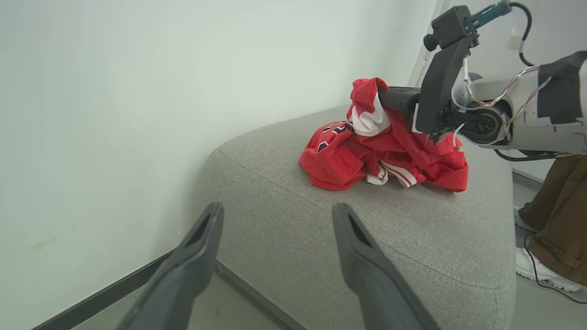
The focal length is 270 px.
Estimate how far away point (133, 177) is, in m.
0.468
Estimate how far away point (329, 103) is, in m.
0.912
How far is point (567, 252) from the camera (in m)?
0.734
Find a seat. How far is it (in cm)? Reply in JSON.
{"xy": [422, 233], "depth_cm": 37.3}
